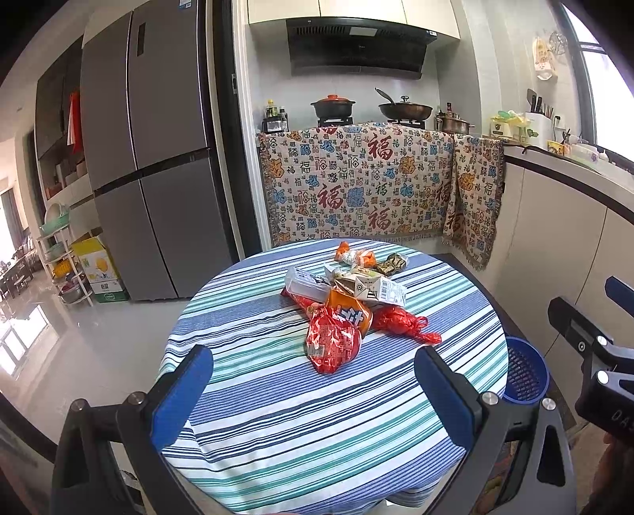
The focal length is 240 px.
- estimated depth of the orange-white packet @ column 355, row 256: 58.2 centimeters
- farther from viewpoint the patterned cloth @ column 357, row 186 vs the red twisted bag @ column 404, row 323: The patterned cloth
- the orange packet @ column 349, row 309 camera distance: 36.6 centimeters
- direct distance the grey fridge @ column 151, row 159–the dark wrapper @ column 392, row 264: 114.0 centimeters
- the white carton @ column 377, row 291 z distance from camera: 35.2 centimeters
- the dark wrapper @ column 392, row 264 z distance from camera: 55.2 centimeters
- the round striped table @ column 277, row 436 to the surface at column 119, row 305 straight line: 178.0 centimeters
